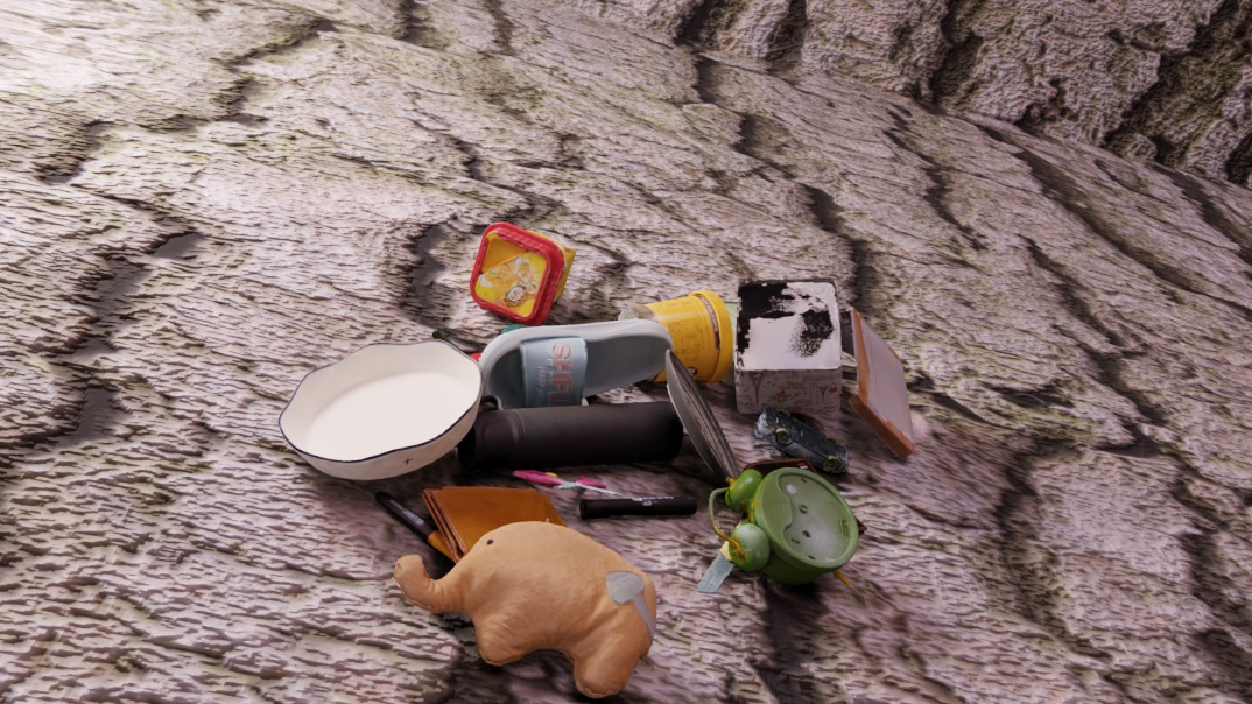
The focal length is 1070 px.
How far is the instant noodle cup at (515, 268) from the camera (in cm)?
140.8
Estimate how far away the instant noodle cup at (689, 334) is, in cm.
133.5
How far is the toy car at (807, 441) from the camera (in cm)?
128.3
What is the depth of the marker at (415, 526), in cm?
100.8
